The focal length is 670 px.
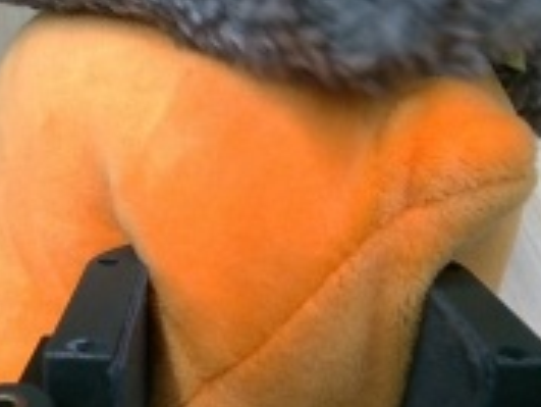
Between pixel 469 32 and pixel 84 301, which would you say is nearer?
pixel 84 301

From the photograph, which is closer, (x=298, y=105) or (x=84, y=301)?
(x=84, y=301)

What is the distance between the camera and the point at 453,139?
83 millimetres

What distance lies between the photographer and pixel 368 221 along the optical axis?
83mm

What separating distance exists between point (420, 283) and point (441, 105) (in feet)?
0.085

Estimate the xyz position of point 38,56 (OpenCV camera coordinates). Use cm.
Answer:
(-3.4, -2.1, 9.6)

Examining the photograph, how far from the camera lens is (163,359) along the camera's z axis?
0.087m

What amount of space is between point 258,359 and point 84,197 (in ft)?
0.108

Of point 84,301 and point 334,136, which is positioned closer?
point 84,301

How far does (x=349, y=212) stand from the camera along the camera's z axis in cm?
8.3

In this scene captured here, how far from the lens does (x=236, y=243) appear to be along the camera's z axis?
83mm

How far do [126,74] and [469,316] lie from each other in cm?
5.3

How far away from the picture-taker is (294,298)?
83 mm

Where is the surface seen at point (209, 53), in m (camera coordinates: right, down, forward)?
(-0.009, -0.022, 0.099)

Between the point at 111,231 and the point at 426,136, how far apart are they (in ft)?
0.143

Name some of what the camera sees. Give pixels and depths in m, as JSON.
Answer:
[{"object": "orange plush", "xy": [276, 188], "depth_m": 0.083}]

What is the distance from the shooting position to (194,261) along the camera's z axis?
8.3 cm

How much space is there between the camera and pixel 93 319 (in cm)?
7.4
